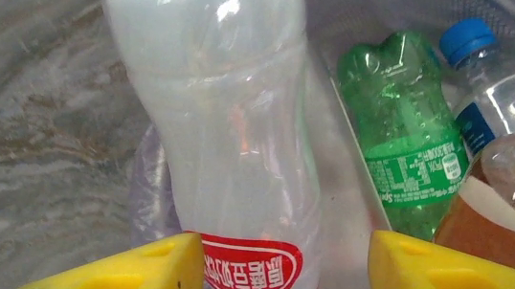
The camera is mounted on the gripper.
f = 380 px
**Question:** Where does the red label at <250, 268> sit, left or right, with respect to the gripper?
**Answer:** left

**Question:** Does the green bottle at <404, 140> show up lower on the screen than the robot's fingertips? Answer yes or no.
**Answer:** no

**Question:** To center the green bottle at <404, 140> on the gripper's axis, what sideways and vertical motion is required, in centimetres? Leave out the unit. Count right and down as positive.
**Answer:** (7.2, 4.1)

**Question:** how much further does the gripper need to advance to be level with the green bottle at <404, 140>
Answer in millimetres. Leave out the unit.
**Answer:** 128

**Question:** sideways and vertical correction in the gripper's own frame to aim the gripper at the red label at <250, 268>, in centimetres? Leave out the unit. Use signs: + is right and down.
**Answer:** (-1.1, 3.1)

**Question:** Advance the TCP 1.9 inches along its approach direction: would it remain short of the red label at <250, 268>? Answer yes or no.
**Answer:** no

